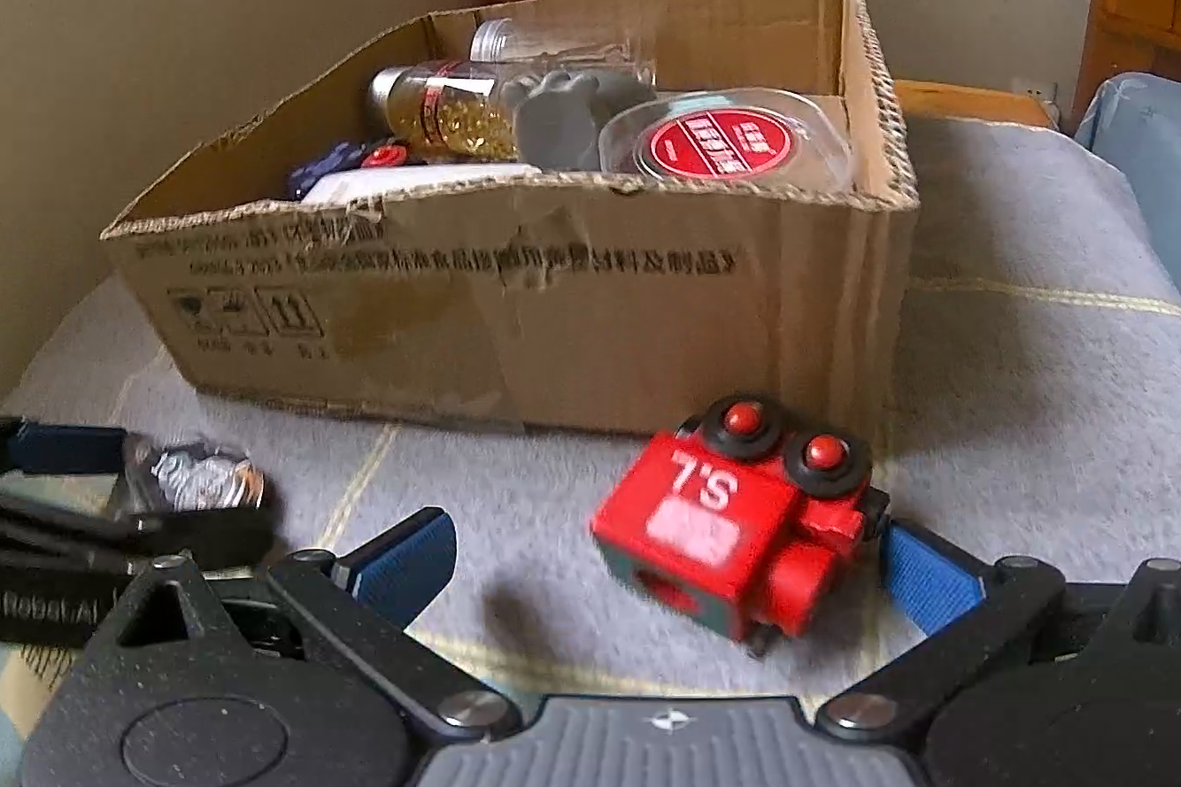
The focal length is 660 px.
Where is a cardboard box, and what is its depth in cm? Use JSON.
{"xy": [551, 299], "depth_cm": 14.7}
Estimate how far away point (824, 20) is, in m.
0.303
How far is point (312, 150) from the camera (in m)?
0.263
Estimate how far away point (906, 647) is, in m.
0.132
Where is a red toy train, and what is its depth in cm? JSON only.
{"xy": [738, 515], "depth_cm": 13.0}
